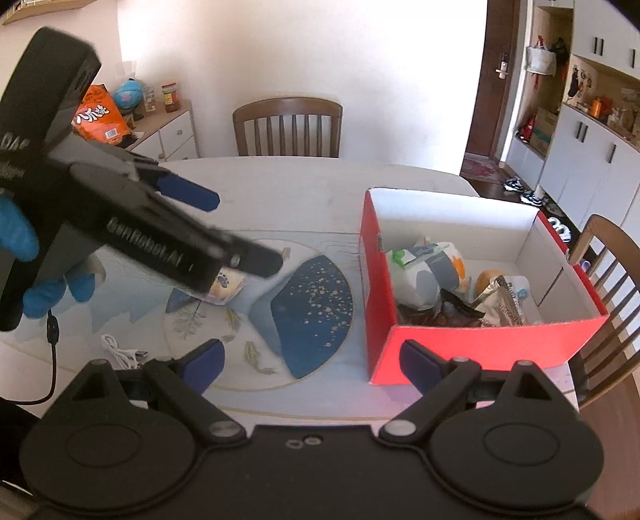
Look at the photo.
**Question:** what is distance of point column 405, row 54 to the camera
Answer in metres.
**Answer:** About 0.872 m

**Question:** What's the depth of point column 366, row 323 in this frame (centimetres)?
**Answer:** About 31.3 cm

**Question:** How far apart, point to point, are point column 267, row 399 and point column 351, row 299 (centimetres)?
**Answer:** About 15.3 cm

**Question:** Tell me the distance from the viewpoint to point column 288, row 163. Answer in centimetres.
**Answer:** About 61.3 cm

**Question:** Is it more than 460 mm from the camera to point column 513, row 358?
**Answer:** Nope

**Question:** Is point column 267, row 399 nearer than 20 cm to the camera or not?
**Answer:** Nope

